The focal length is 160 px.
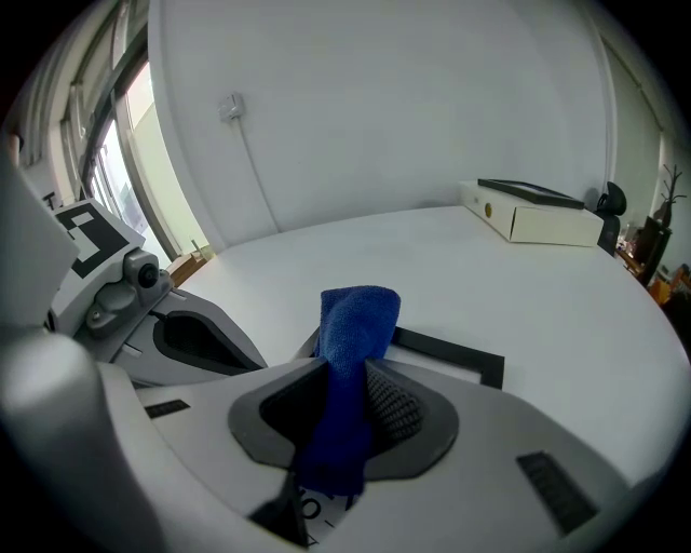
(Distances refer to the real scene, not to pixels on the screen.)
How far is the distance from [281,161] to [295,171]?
60 mm

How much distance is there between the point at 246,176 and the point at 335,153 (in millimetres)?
327

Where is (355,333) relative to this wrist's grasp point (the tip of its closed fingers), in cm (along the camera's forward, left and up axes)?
(0.2, -1.5, 1.4)

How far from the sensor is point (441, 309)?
146 millimetres

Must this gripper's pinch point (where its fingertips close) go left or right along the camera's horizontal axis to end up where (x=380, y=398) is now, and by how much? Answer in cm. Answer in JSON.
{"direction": "right", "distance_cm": 2.7}

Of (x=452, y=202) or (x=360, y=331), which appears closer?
(x=360, y=331)

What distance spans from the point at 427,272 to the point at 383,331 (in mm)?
117

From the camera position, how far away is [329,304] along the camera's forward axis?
0.436 feet

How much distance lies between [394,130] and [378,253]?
1.365ft

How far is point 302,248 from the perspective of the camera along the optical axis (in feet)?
1.195

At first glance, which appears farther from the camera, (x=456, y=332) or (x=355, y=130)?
(x=355, y=130)

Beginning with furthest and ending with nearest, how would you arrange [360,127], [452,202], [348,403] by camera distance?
[452,202] → [360,127] → [348,403]

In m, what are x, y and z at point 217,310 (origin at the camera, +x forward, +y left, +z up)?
(0.116, 0.107, -0.029)

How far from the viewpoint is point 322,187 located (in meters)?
0.490

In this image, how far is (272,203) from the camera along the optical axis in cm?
53.5

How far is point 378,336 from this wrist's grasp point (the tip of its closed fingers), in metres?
0.034

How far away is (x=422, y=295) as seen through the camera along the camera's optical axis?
167 mm

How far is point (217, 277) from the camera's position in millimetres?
386

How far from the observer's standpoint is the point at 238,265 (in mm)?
411

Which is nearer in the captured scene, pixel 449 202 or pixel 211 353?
pixel 211 353

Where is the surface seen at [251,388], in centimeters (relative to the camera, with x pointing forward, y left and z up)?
(5.5, 3.9, -4.7)

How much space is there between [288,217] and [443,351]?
0.597 metres

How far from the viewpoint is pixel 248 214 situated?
1.841 ft

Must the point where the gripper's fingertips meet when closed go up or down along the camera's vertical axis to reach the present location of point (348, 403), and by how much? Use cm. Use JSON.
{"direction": "down", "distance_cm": 3.0}

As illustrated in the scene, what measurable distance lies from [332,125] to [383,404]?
603mm

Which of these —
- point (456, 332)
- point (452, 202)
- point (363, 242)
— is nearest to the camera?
point (456, 332)

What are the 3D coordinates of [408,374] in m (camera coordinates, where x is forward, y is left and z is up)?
(0.073, -0.033, -0.050)
